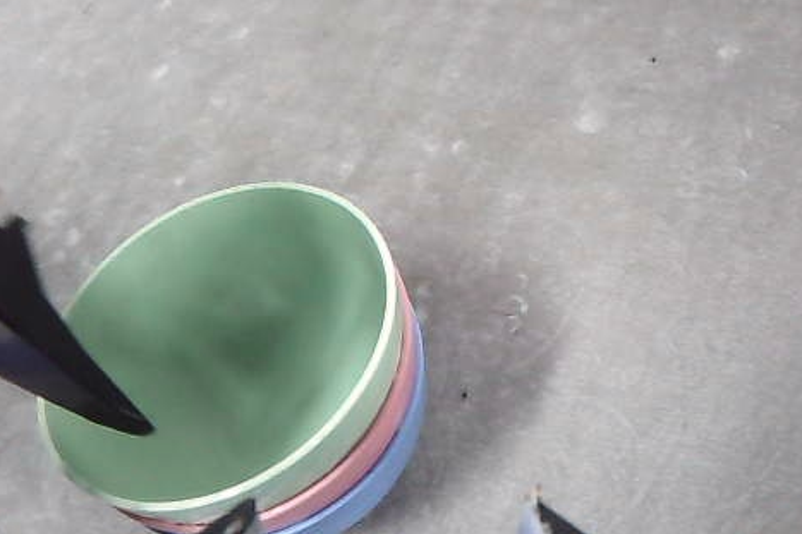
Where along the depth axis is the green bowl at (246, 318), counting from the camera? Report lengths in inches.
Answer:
14.4
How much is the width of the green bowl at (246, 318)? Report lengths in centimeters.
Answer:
14.3
